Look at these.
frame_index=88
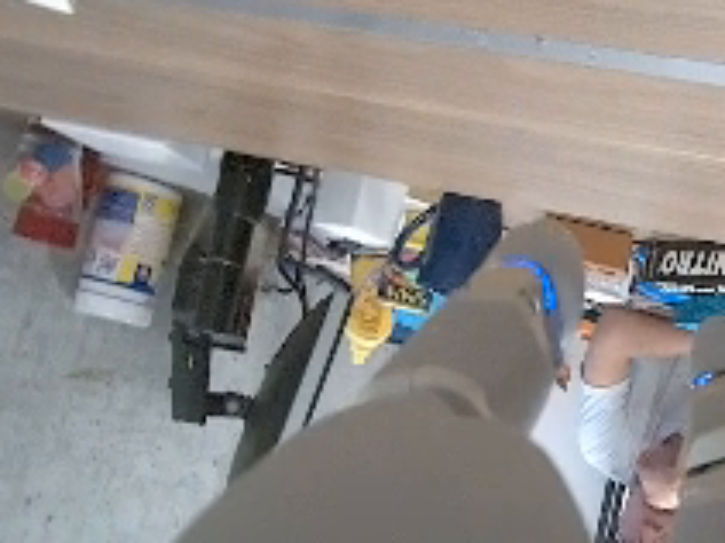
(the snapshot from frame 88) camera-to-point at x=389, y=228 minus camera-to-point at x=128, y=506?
about -0.66 metres
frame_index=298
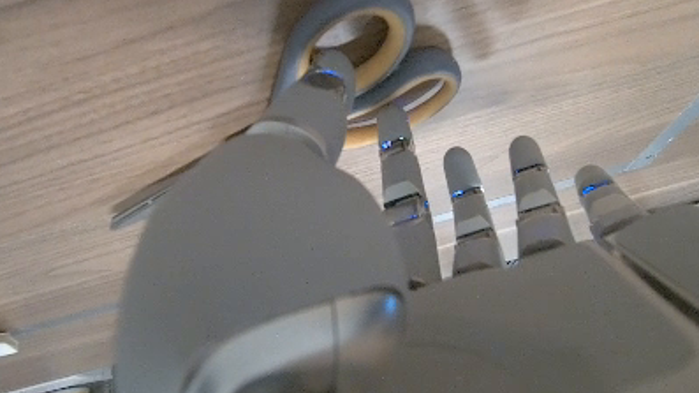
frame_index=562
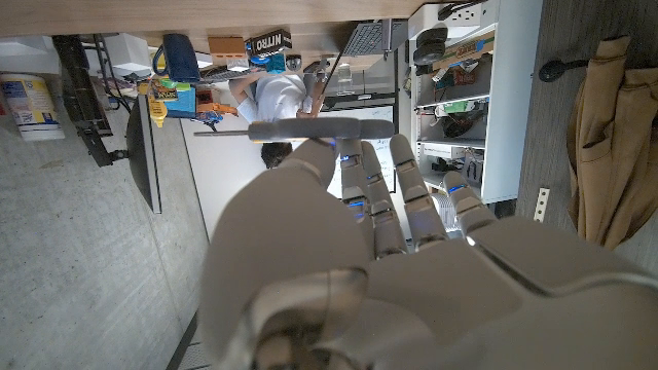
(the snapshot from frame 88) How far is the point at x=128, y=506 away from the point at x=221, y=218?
about 0.91 metres
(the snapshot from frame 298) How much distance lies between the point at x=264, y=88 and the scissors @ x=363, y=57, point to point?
about 0.04 metres
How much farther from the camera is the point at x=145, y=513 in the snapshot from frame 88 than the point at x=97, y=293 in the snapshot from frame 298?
1.27 metres
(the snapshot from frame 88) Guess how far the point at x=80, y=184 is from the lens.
about 1.23 metres
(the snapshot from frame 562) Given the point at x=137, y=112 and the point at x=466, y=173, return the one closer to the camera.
the point at x=137, y=112
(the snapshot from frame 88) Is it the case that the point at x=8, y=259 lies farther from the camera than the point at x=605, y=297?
yep
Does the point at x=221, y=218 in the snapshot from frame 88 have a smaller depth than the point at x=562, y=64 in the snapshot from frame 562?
yep
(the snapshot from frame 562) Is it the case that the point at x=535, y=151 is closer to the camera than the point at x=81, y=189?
nope
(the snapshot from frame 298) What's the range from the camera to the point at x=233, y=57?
about 0.15 metres
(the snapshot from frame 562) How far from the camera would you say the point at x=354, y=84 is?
about 2.18 metres
